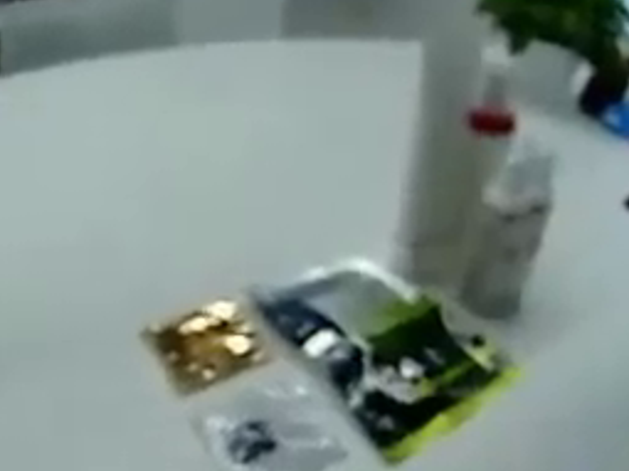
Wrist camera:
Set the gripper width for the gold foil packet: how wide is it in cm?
6.4 centimeters.
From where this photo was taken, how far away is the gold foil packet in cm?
32.8 centimeters.
